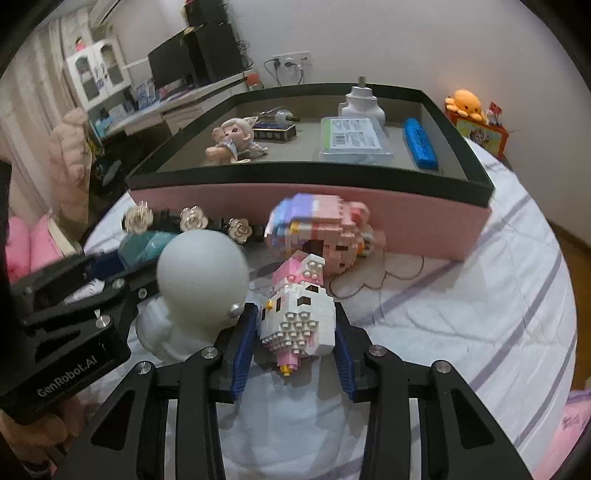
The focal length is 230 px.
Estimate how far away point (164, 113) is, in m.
0.923
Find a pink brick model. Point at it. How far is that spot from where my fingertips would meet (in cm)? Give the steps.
Where the fingertips would meet: at (292, 316), depth ≈ 12.9 cm
Pink brick model: at (327, 227), depth ≈ 10.2 cm
Forward = object depth - fingertip depth = 10.2 - 12.9 = -2.7 cm
Right of the fingertips ≈ 1.5 cm
Down from the fingertips ≈ -4.8 cm
Straight-line distance = sqrt(forward^2 + right^2 + down^2) = sqrt((-2.7)^2 + 1.5^2 + (-4.8)^2) = 5.7 cm
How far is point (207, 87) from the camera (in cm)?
83.2
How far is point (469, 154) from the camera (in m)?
0.103
